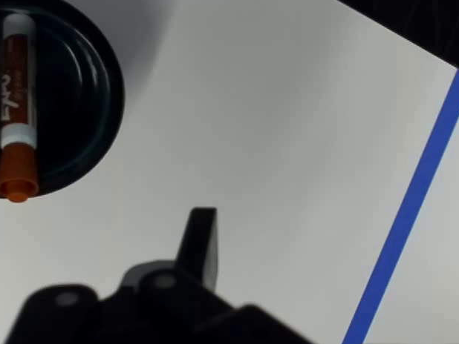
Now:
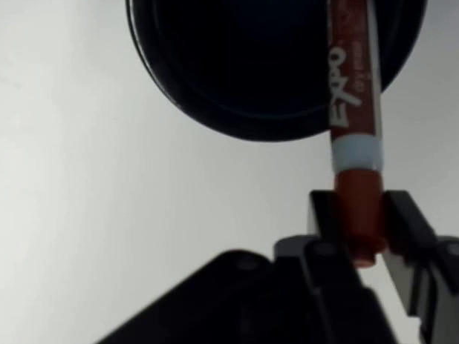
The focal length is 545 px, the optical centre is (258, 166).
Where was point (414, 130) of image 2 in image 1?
[160, 193]
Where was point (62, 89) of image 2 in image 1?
out of view
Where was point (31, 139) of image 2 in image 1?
out of view
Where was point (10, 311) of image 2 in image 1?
out of view
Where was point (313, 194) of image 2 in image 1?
moved
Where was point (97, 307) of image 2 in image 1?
out of view
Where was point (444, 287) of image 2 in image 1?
on the gripper
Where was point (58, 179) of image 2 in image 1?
out of view
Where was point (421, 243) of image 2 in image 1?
on the gripper
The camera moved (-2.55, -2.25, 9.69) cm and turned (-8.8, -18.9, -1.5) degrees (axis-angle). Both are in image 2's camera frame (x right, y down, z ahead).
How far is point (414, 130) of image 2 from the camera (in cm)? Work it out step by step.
Match in image 1: (160, 193)
Lens distortion: small
With the camera's turn undone = (160, 193) rotated by (8.8, 18.9, 1.5) degrees = (342, 108)
Shift in x = 342 - 414 = -72 px
Pixels from centre = 342 - 258 = 84 px
Depth = (focal length · move right - pixels from centre · move ahead) / shift = (545 · (-2.55) - 84 · 9.69) / (-72) = (-1389.75 - 813.96) / (-72) = -2203.71 / (-72) = 30.6 cm
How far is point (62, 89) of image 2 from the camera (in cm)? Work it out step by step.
Match in image 1: out of view, so can't triangulate
Depth ≈ 28.0 cm
